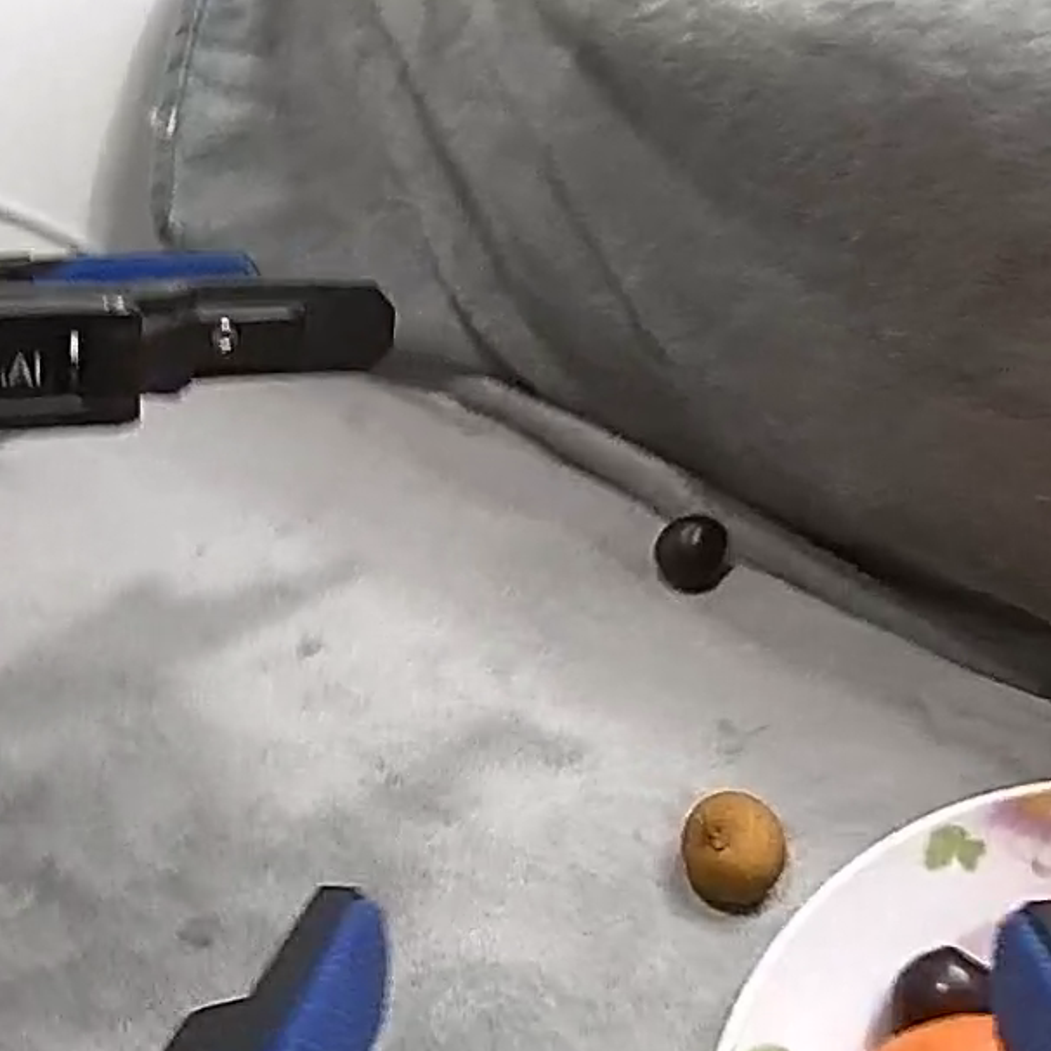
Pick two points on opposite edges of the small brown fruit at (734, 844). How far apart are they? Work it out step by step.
True size ≈ 2.9 cm
Edge pixels: (734, 791), (734, 913)
Size in pixels = 913 - 791 = 122 px
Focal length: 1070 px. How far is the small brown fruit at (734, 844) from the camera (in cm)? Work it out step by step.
Depth = focal length · true size / size in pixels = 1070 · 2.9 / 122 = 25.4 cm
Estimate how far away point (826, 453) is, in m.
0.300
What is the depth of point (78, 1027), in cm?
22.5
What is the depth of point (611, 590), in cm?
33.5
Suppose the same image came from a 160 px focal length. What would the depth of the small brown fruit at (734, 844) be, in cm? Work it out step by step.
Depth = focal length · true size / size in pixels = 160 · 2.9 / 122 = 3.8 cm
